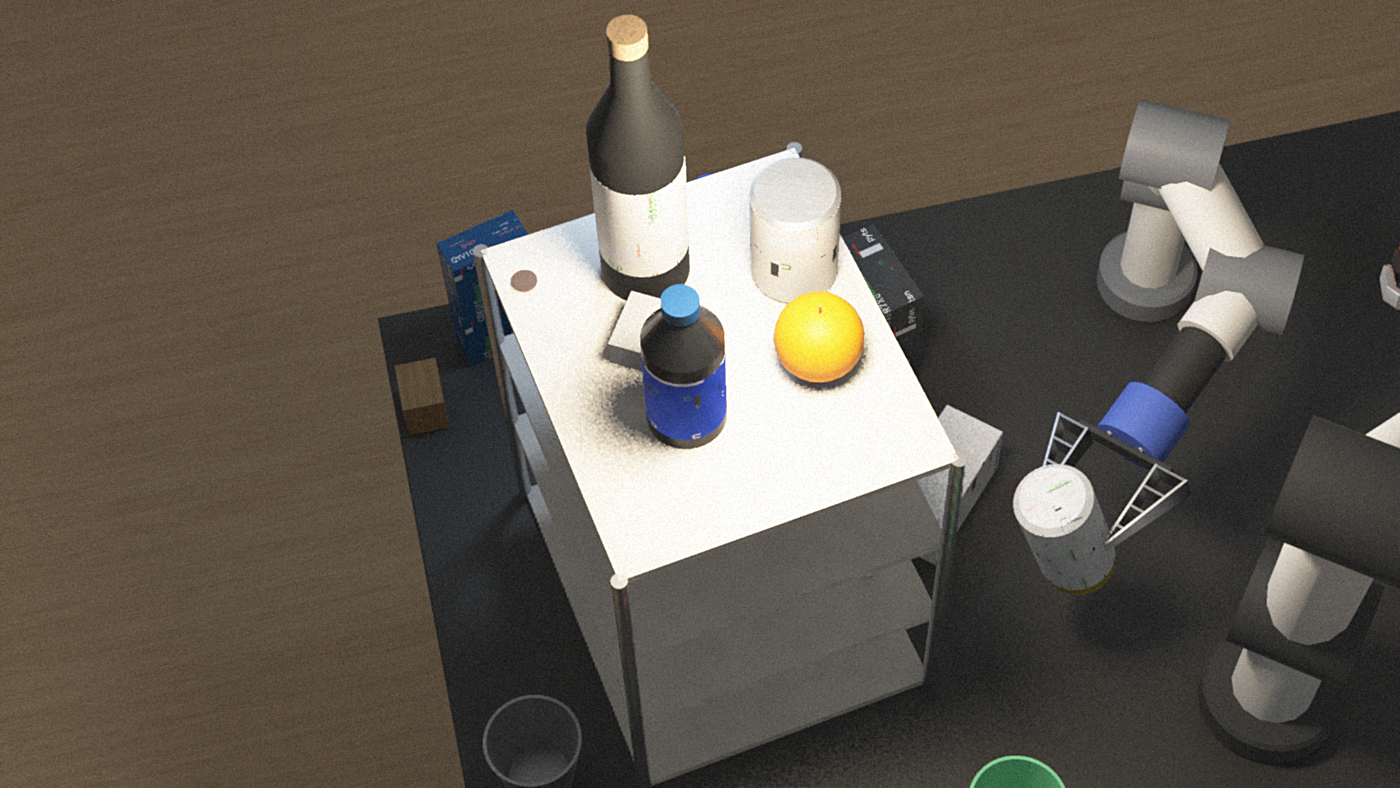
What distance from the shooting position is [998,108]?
12.297 ft

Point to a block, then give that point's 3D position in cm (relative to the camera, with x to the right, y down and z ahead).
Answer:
(421, 396), at (-28.3, 0.3, 229.3)

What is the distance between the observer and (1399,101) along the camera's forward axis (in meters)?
3.73

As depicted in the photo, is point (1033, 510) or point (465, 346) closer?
point (1033, 510)

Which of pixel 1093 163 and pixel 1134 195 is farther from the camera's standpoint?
pixel 1093 163

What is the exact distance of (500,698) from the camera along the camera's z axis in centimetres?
216.4

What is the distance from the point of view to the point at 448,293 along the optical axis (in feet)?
7.57

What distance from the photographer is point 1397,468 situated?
65.15 inches

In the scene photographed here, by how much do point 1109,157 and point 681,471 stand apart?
6.722 feet

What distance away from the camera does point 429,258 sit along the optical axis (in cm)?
361.5

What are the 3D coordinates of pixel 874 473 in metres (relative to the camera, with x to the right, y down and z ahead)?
(0.139, 0.064, 1.803)

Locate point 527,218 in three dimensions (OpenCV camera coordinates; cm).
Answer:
(-27.9, -28.4, 365.2)

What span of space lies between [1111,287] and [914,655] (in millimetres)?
469

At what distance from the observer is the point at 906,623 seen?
2034 millimetres

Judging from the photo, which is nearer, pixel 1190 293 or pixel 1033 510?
pixel 1033 510

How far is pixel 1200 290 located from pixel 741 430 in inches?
19.79

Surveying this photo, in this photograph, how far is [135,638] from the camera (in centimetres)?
326.6

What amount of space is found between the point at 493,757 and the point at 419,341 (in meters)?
0.51
